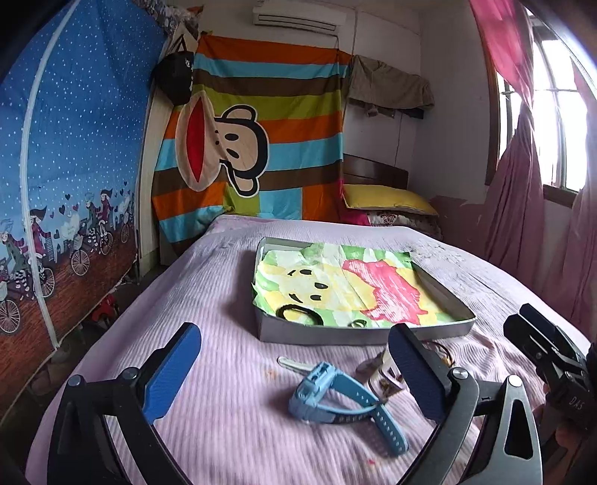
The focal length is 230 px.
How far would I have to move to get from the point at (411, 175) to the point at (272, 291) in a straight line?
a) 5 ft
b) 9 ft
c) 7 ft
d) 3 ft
c

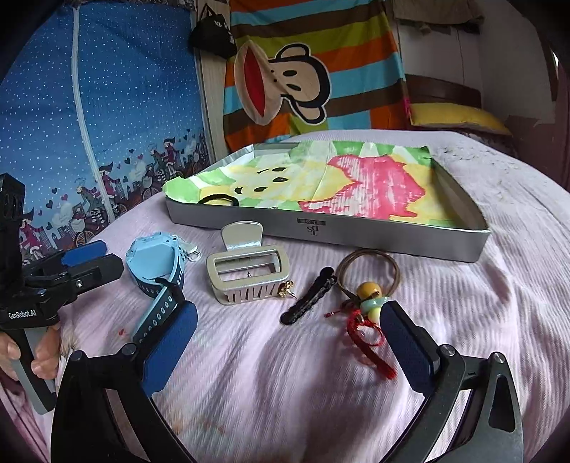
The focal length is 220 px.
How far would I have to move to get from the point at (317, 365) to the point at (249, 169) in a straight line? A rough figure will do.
1 ft

